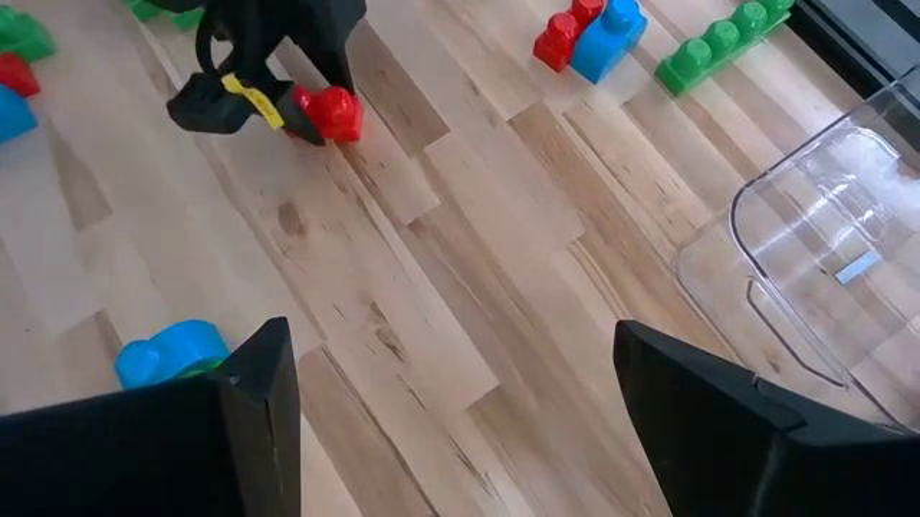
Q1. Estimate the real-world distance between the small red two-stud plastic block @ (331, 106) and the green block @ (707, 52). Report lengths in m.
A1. Estimated: 0.308 m.

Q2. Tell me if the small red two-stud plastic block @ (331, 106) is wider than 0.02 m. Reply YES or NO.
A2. YES

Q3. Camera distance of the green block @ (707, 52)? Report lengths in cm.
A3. 38.1 cm, roughly.

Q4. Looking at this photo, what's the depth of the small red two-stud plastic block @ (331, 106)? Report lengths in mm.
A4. About 364 mm.

